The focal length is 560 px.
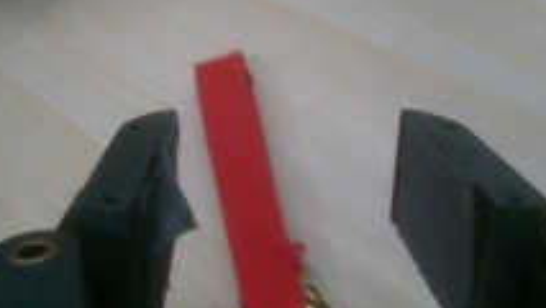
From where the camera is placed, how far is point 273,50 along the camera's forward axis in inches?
7.72

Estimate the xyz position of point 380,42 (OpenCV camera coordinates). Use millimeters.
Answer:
(36, -38, 188)

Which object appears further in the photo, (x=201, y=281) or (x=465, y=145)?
(x=201, y=281)

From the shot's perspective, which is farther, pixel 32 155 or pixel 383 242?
pixel 32 155

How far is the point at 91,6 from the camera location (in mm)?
226

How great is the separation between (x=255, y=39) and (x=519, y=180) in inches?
5.33

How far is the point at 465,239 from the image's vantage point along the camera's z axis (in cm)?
7.9

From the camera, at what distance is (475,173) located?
3.15 inches

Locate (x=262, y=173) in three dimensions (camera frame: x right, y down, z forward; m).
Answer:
(-0.003, 0.005, 0.161)

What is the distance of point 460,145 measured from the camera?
0.088m

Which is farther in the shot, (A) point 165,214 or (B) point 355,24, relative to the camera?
(B) point 355,24

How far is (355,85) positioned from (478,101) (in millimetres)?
37

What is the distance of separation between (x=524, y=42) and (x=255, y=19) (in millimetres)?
90

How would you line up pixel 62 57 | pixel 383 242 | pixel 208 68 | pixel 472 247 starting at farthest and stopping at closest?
pixel 62 57
pixel 208 68
pixel 383 242
pixel 472 247

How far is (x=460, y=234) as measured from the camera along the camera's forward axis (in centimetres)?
8.1

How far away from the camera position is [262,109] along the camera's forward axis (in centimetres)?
18.7

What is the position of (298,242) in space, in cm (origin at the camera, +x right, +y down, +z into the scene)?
(0.7, 2.4, 15.5)

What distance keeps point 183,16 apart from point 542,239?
167mm

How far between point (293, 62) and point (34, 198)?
0.102 meters

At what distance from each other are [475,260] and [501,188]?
0.033 feet

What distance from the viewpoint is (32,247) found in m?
0.068

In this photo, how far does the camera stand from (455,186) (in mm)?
82

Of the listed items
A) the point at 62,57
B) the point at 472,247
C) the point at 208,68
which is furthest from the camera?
the point at 62,57
